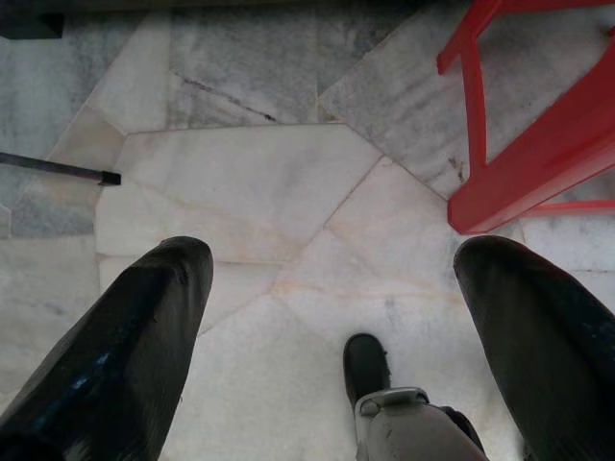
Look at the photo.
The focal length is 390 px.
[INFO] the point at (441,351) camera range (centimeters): 62.2
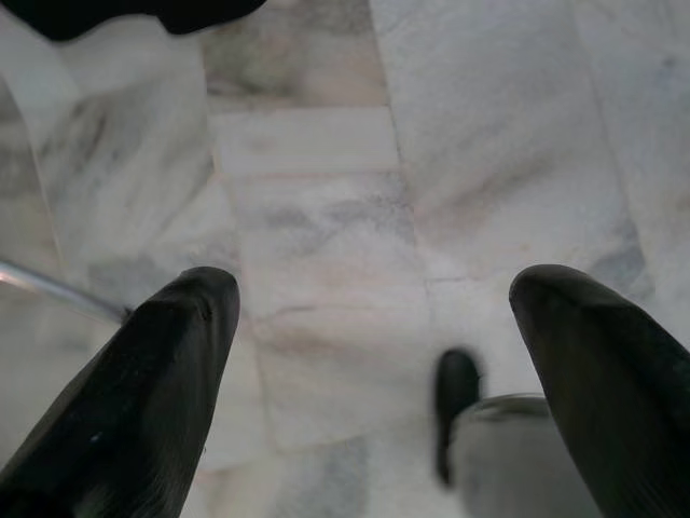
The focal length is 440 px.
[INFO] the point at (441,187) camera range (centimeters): 67.9
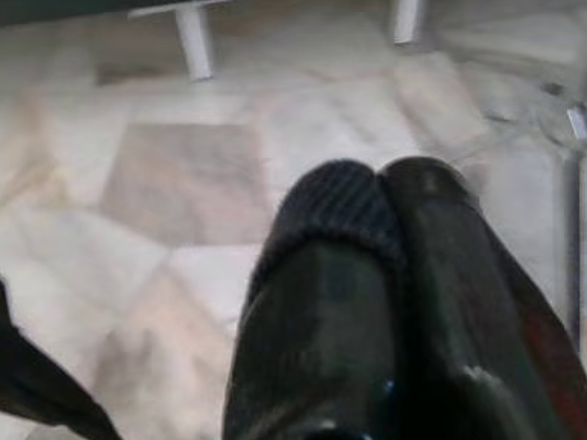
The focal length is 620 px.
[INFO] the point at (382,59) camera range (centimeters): 116.8
